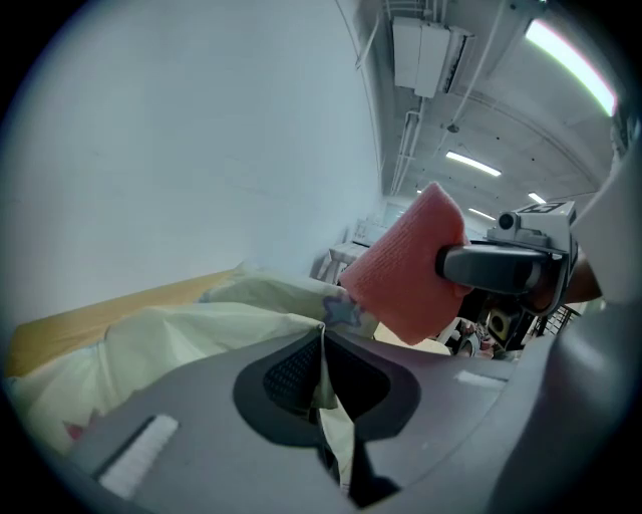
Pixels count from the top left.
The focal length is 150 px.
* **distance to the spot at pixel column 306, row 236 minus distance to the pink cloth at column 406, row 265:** 27.7in
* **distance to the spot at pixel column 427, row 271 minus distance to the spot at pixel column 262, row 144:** -10.4in
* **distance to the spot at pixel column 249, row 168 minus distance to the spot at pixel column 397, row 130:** -76.8in
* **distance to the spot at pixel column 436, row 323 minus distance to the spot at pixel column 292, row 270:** -26.3in
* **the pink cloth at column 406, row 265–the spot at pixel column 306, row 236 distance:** 28.6in
